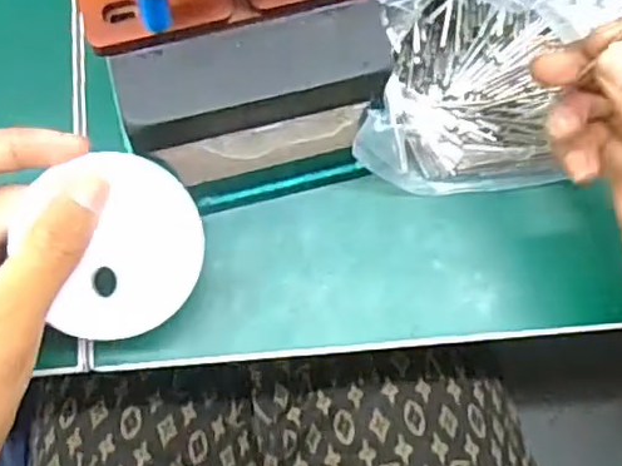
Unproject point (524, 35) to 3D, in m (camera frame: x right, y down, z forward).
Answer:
(0.089, -0.084, 0.324)

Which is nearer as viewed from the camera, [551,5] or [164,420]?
[551,5]

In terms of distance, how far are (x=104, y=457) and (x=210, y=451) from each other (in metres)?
0.064

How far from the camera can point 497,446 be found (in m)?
0.485

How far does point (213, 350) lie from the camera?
11.97 inches

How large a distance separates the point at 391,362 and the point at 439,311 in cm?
16.9

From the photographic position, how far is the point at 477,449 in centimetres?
46.9

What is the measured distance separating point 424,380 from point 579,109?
247 mm

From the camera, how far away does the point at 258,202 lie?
308 mm

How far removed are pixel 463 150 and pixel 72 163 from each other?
16.2cm

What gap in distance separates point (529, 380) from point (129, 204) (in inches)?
18.19

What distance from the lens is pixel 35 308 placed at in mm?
231

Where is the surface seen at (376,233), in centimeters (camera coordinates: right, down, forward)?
(2.6, -0.1, 31.7)

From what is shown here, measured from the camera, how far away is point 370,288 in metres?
0.313

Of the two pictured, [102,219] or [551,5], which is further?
[551,5]

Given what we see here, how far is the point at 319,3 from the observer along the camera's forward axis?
0.854ft

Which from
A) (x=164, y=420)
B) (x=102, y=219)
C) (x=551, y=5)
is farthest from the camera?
(x=164, y=420)

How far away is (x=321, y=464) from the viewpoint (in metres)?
0.466

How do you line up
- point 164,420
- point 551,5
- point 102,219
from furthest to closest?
point 164,420 > point 551,5 > point 102,219

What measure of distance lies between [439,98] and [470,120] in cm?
1.6

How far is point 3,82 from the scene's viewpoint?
339mm

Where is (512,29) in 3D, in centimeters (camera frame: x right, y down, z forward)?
(8.4, -8.7, 32.4)
